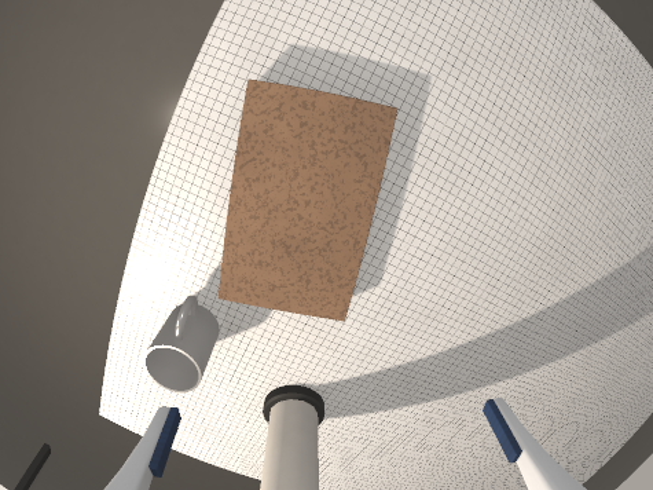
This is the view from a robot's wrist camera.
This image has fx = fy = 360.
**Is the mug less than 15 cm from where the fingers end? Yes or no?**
No

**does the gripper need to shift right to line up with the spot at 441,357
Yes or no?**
Yes

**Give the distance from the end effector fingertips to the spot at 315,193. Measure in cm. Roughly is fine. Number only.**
26

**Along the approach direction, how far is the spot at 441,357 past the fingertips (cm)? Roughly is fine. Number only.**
30

